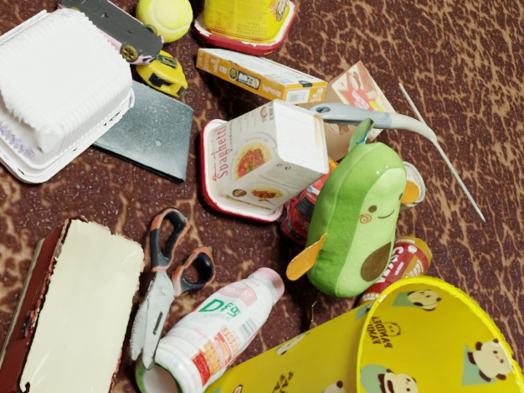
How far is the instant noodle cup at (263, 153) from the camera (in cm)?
87.1
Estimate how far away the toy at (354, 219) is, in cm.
86.0
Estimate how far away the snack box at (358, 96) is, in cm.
105.2
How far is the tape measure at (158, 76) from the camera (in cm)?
87.4
